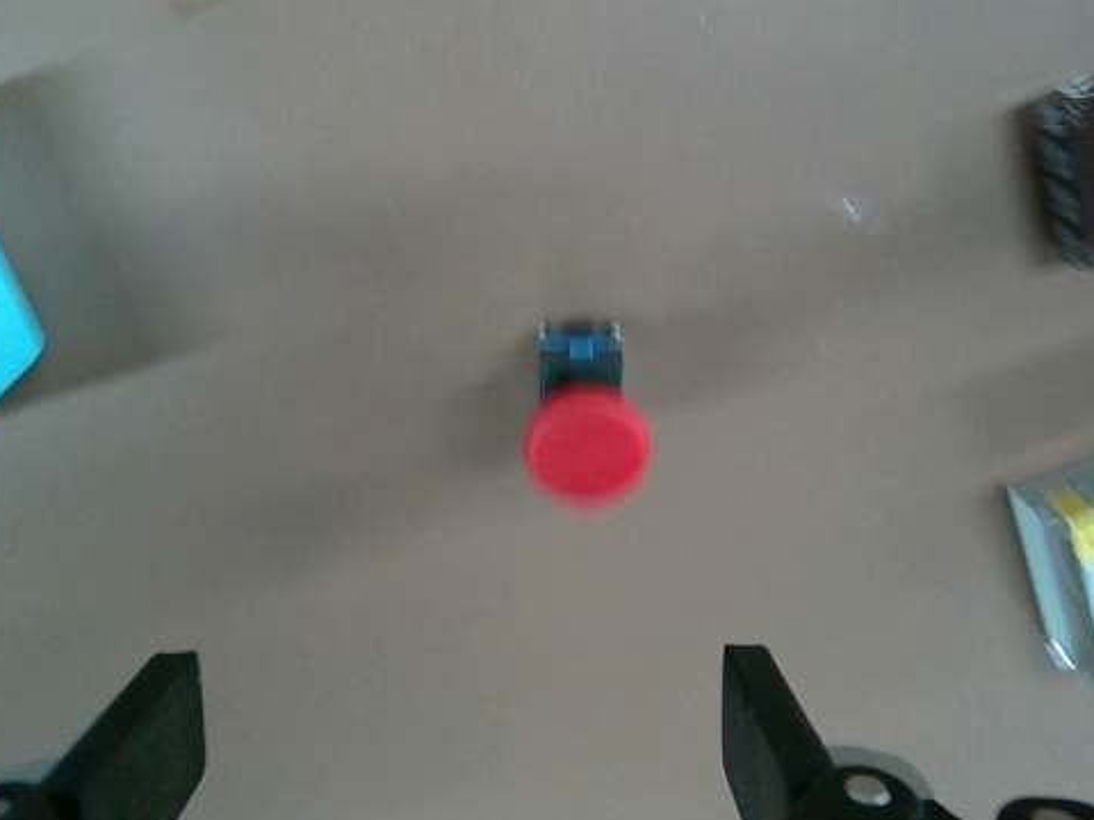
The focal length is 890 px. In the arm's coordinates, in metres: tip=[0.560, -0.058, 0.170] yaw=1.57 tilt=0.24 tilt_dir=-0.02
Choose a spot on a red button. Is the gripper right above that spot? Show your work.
Red button: at (589, 440)
Where the gripper would land: (495, 345)
Gap right in the image ≈ 0.031 m
Gap up in the image ≈ -0.006 m
Image right, in the arm's axes = (cos(yaw), sin(yaw)) = (cos(1.57), sin(1.57)) = (0.001, 1.000)
Image up, in the arm's axes = (-sin(yaw), cos(yaw)) = (-1.000, 0.001)
Move = gap right * image right + gap up * image up = 0.031 * (0.001, 1.000) + (-0.006) * (-1.000, 0.001) = (0.006, 0.031) m
Goal = tip + move = (0.560, -0.058) + (0.006, 0.031) = (0.566, -0.027) m
Length of the move = sqrt(0.006^2 + 0.031^2) = 0.032 m
Lined up (within 0.02 m)? 0.032 >= 0.02, so no
